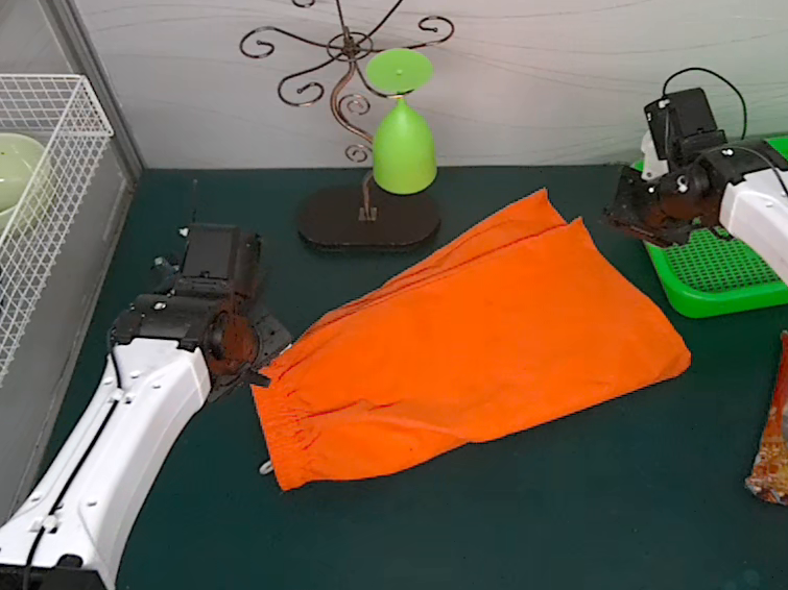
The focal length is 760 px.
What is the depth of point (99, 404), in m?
0.511
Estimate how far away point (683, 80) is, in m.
0.768
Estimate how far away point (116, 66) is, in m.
1.105
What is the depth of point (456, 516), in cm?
91.0
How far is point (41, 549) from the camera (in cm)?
42.7
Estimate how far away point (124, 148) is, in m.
1.193
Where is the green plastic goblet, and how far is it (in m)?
(405, 161), 0.940 m
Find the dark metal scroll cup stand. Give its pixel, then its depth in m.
(368, 217), 1.150 m
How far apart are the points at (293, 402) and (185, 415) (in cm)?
38.8
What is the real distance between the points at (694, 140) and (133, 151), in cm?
88.4
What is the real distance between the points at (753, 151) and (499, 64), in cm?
50.6
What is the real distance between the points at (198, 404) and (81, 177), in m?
0.327
